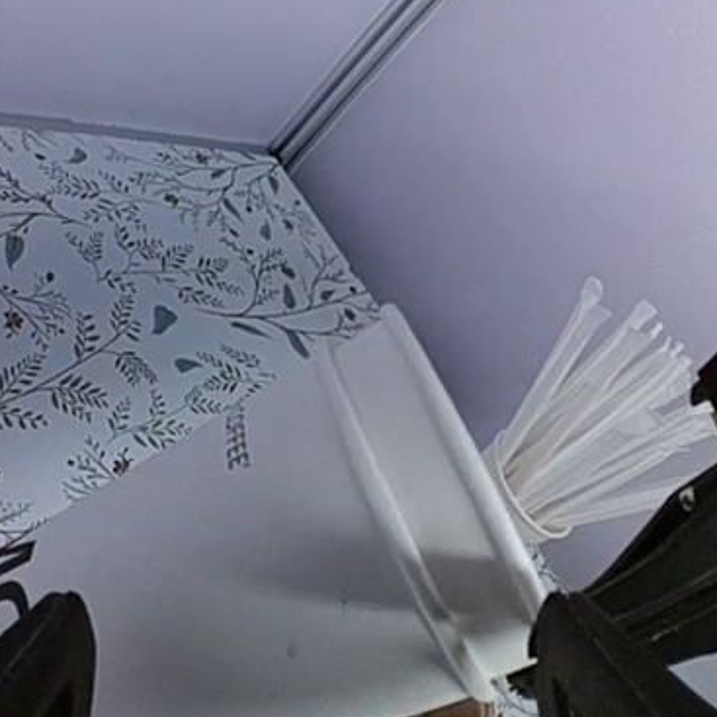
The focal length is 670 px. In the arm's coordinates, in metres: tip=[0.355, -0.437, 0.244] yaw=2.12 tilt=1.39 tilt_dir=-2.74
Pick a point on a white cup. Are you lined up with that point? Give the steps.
White cup: at (311, 573)
Going straight down, the gripper lands at: (238, 664)
Offset right in the image ≈ 0.001 m
Offset up in the image ≈ 0.011 m
Image right, in the arm's axes = (cos(yaw), sin(yaw)) = (cos(2.12), sin(2.12)) = (-0.522, 0.853)
Image up, in the arm's axes = (-sin(yaw), cos(yaw)) = (-0.853, -0.522)
Move = offset right × image right + offset up × image up = 0.001 × (-0.522, 0.853) + 0.011 × (-0.853, -0.522) = (-0.010, -0.005) m
Goal = tip + move = (0.355, -0.437) + (-0.010, -0.005) = (0.345, -0.442) m
Length of the move = √((-0.010)² + (-0.005)²) = 0.011 m
Lined up (within 0.02 m)? 0.011 < 0.02, so yes
